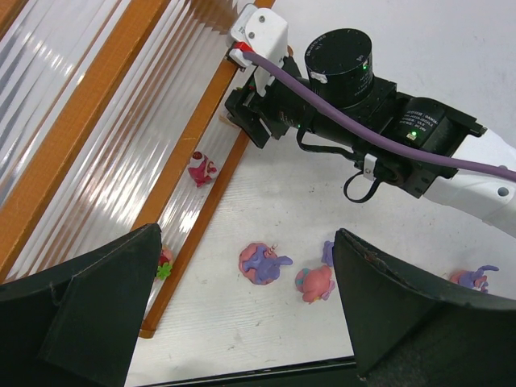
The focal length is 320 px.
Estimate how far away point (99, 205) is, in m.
0.479
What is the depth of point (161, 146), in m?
0.499
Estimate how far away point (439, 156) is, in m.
0.252
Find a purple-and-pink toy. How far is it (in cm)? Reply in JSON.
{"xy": [259, 265], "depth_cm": 46.0}
